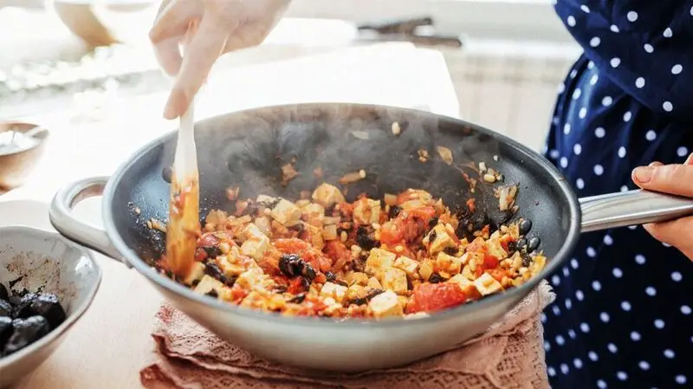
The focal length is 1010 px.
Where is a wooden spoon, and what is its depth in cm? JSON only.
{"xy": [184, 201], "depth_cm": 65.8}
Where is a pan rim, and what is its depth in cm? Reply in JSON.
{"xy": [348, 323], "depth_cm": 53.8}
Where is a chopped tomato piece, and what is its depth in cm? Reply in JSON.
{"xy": [436, 297], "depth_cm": 63.6}
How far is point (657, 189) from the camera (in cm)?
64.8
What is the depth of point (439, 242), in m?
0.710
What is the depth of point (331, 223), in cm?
75.8
